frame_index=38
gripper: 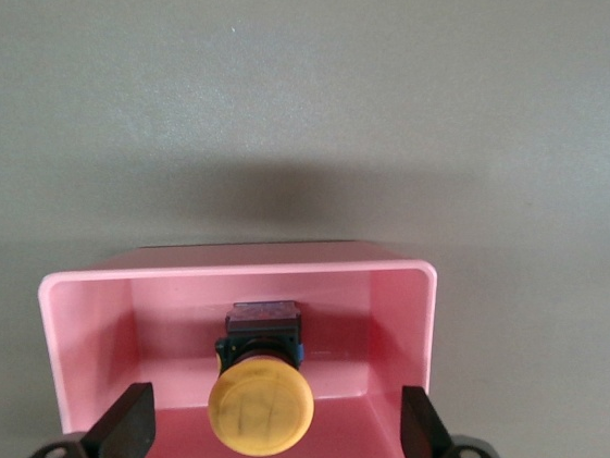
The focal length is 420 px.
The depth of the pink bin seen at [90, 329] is 17.1 cm.
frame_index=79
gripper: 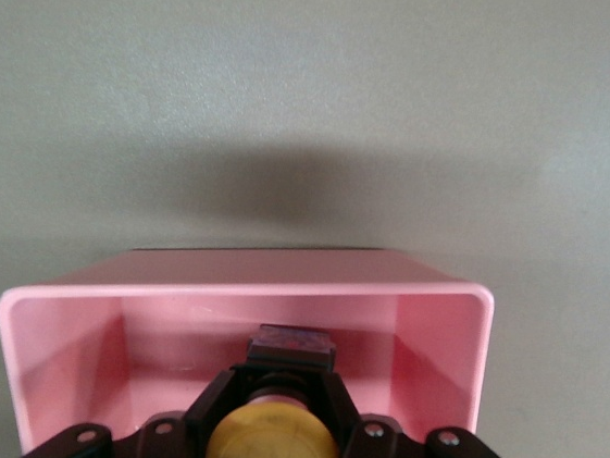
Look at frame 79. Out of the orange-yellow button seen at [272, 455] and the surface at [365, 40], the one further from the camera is the surface at [365, 40].
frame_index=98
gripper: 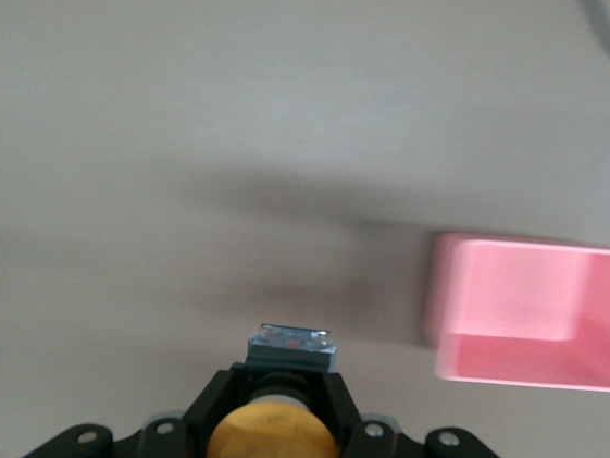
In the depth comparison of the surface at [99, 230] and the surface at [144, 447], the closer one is the surface at [144, 447].
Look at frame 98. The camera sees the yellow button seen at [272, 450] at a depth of 11.6 cm.
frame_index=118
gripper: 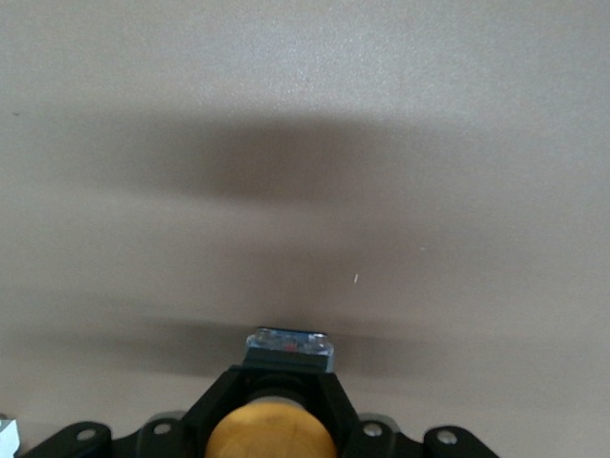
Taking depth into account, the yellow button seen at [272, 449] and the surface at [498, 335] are 11.9 cm apart.
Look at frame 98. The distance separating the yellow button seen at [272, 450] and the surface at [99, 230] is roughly 30.4 cm.
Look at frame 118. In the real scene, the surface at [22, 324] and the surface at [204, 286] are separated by 8.6 cm, point to point.
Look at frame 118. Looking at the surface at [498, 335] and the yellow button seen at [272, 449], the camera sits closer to the yellow button seen at [272, 449].
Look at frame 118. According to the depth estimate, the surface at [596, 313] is 18.2 cm from the camera.
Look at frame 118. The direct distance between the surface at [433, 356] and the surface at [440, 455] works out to 9.1 cm.
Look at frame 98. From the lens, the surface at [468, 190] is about 35.3 cm away.
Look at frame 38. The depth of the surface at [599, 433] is 26.5 cm.
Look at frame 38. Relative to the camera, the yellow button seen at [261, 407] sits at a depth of 14.7 cm.
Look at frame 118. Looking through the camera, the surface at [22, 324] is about 18.8 cm away.
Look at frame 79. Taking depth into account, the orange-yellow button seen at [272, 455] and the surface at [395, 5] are 17.3 cm apart.
